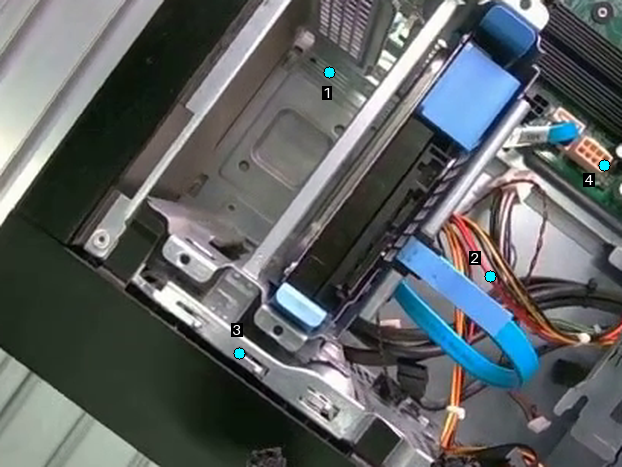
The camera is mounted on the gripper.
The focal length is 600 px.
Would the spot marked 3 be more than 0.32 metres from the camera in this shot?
no

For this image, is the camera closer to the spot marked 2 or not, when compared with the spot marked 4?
yes

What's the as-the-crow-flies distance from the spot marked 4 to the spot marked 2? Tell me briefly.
Straight line: 0.104 metres.

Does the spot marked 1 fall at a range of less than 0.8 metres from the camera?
yes

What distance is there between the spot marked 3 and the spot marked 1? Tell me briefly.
My estimate is 0.213 metres.

